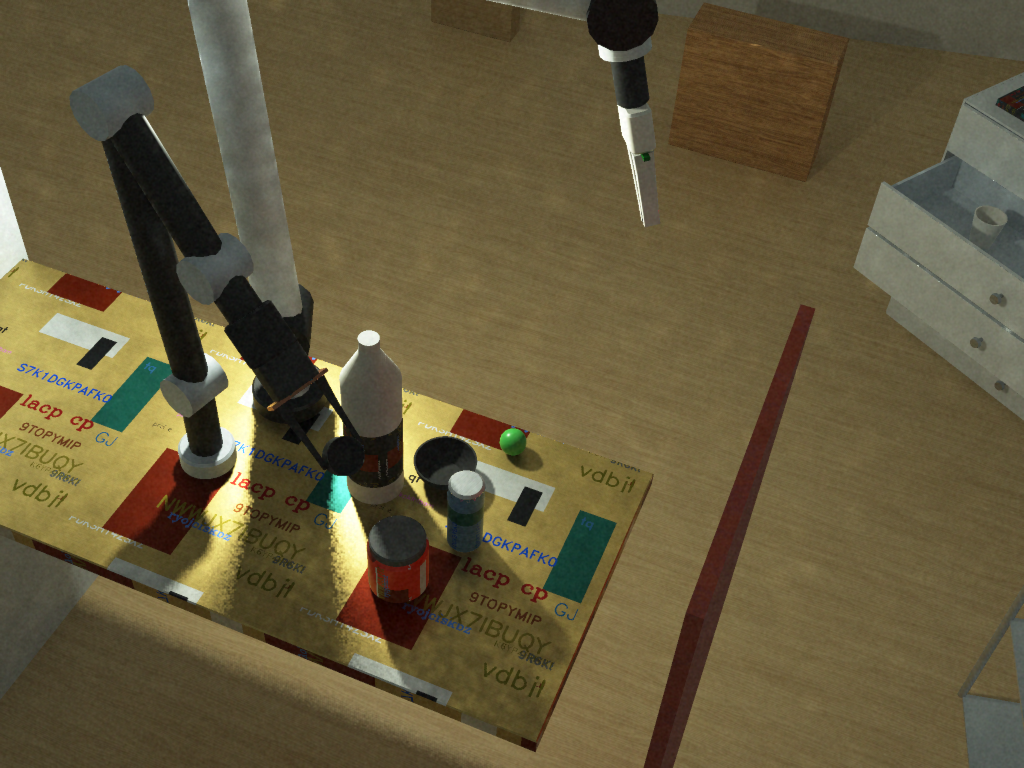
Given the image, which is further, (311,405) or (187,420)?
(311,405)

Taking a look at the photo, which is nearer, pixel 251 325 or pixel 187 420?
pixel 251 325

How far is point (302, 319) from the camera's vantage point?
73.62 inches

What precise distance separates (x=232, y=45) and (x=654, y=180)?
1.962 feet

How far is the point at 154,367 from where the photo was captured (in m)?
2.056

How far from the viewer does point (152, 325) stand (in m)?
2.125

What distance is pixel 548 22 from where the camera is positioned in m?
4.626

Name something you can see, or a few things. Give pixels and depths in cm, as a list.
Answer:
- can [465, 511]: 175.2 cm
- jar [398, 559]: 169.1 cm

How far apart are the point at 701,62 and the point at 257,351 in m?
2.646

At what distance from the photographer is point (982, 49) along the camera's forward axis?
4599 millimetres

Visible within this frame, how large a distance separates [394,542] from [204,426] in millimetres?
357

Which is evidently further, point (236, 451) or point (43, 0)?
point (43, 0)

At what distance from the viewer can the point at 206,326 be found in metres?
2.129

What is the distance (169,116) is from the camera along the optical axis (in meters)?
4.093

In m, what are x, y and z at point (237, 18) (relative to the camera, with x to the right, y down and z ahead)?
(-0.333, -0.443, 1.499)

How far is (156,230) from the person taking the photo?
62.85 inches

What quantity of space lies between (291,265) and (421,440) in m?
0.361

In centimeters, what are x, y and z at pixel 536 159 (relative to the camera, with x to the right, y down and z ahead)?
(8.0, -73.2, 403.0)
